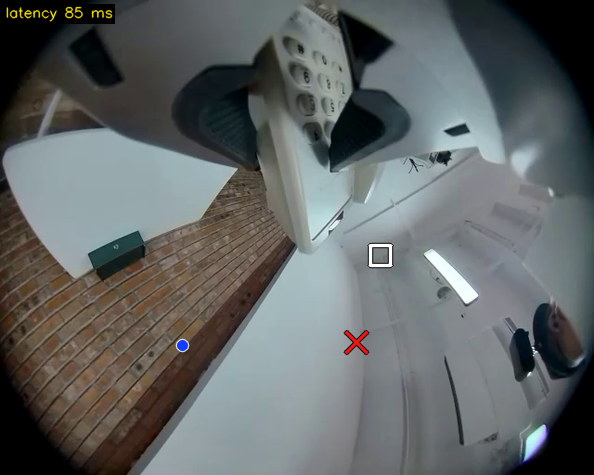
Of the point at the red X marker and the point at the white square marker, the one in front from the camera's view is the point at the red X marker.
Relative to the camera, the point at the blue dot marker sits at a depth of 18.0 inches.
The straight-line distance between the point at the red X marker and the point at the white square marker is 87.3 inches.
